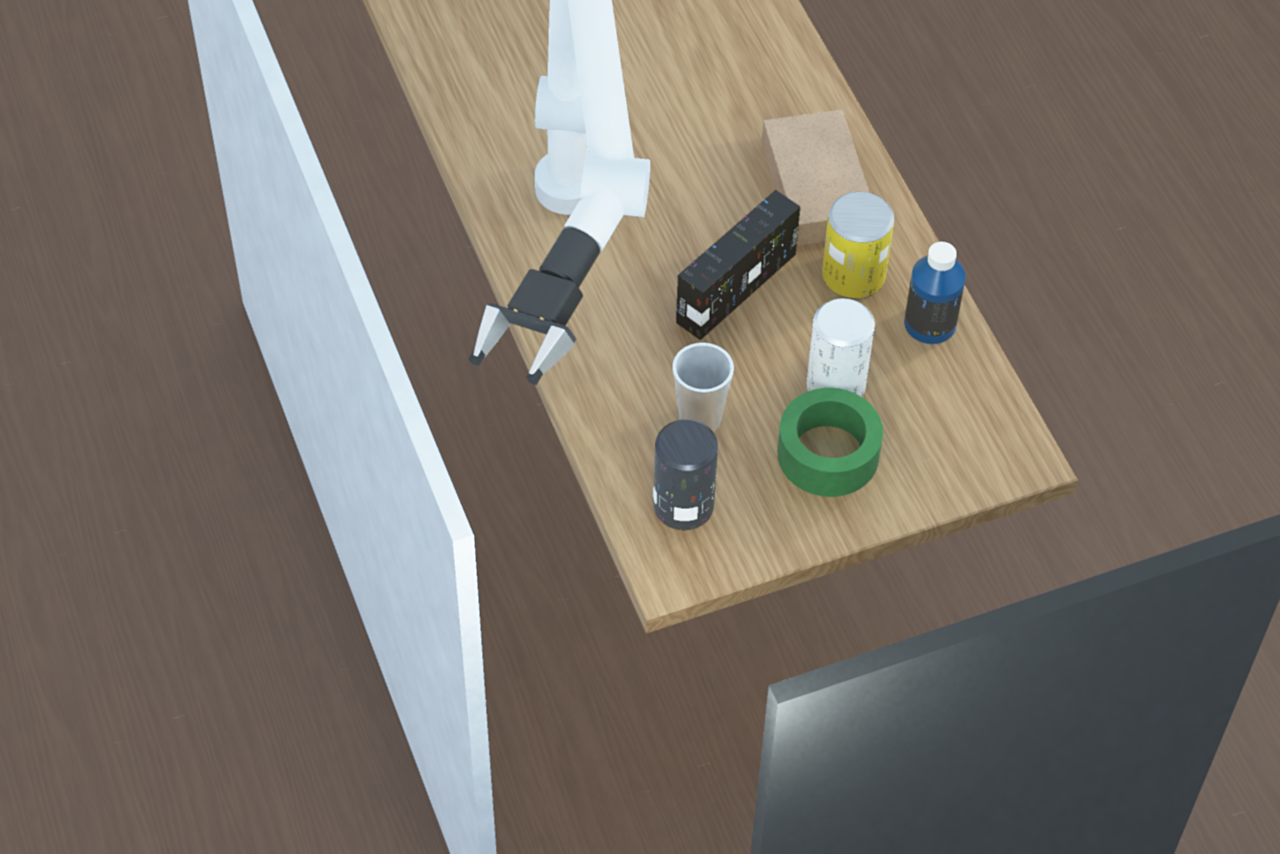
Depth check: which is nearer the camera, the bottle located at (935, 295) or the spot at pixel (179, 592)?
the bottle located at (935, 295)
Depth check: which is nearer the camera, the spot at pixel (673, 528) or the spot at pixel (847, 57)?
the spot at pixel (673, 528)
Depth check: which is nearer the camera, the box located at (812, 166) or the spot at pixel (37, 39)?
the box located at (812, 166)
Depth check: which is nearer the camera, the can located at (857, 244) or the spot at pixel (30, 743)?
the can located at (857, 244)
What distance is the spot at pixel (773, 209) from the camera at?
9.6ft
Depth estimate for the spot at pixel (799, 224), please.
9.8ft
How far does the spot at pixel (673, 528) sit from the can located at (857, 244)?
1.3ft
